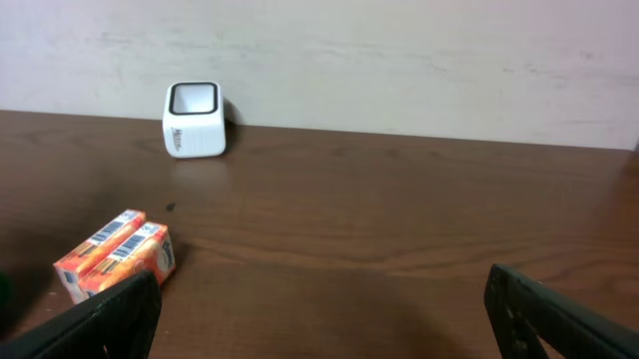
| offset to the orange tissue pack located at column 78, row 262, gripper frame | 18 cm left, 9 cm down, 12 cm forward |
